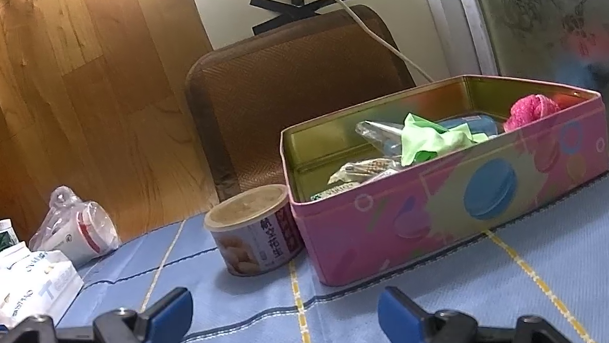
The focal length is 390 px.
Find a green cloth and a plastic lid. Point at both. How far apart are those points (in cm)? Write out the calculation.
Green cloth: pixel (426, 140), depth: about 31.0 cm
Plastic lid: pixel (263, 200), depth: about 34.1 cm
Offset in the image plane: about 14.7 cm
Depth offset = 34.1 - 31.0 = 3.1 cm
Distance = sqrt(offset in the image plane^2 + depth offset^2) = sqrt(14.7^2 + 3.1^2) = 15.0 cm
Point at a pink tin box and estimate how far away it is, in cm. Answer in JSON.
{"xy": [366, 230], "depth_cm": 26.0}
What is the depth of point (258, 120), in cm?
58.0
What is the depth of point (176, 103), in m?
0.589
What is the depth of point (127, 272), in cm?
44.1
